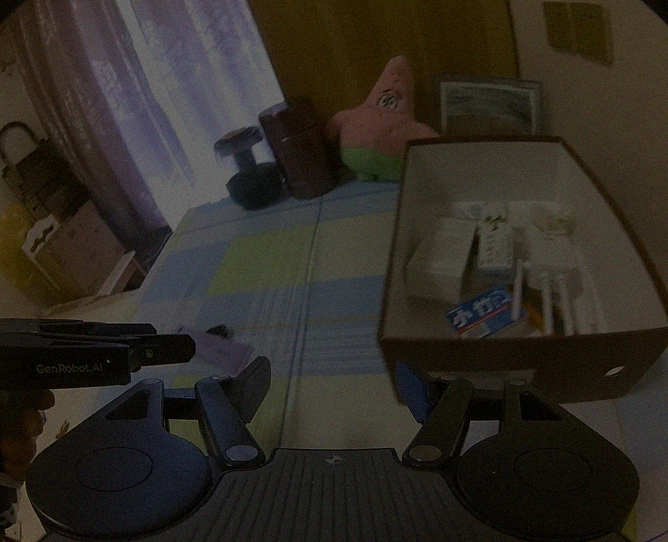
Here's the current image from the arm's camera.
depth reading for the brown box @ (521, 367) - 0.189 meters
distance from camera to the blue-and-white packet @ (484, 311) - 0.288 meters
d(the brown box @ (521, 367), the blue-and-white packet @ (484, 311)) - 0.106 meters
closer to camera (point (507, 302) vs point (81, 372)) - point (81, 372)
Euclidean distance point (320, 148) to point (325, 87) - 0.138 meters
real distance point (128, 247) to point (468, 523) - 2.289 meters
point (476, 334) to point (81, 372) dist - 0.304 meters
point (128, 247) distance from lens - 1.802 meters
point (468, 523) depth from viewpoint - 0.036 meters
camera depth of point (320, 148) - 0.564 meters
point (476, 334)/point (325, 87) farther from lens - point (325, 87)
